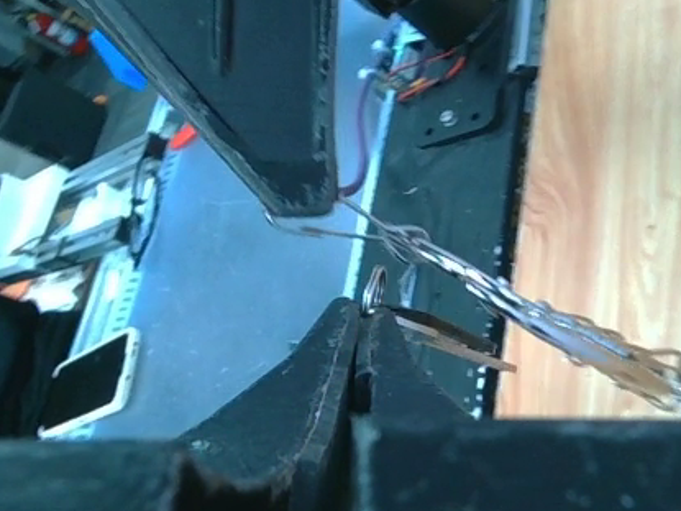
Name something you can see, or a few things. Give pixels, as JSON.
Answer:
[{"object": "keyring", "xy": [374, 288]}]

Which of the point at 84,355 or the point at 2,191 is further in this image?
the point at 2,191

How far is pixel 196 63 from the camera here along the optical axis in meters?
0.146

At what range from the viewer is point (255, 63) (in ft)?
0.486

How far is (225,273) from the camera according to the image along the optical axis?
0.632 metres

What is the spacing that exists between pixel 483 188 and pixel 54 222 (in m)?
0.758

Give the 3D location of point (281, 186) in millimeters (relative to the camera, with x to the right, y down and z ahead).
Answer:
(-12, -15, 150)

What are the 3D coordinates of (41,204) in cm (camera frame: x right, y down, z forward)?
(-43.2, -7.5, 105.3)

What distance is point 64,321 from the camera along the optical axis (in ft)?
3.389

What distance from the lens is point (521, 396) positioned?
360mm

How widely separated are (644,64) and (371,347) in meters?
0.334

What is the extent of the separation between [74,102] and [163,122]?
3014 millimetres

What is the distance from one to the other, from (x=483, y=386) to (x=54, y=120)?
3.531 metres

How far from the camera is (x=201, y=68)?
146mm

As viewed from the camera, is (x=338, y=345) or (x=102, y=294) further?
(x=102, y=294)

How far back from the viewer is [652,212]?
13.44 inches

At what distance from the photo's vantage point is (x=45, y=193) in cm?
105.7

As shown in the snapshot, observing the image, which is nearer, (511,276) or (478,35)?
(511,276)
